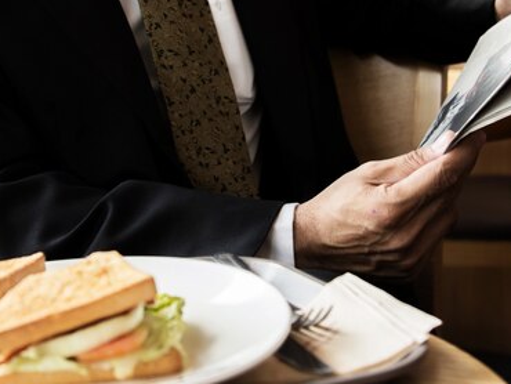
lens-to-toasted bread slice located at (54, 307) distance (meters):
1.149
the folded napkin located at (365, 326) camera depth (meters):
1.233
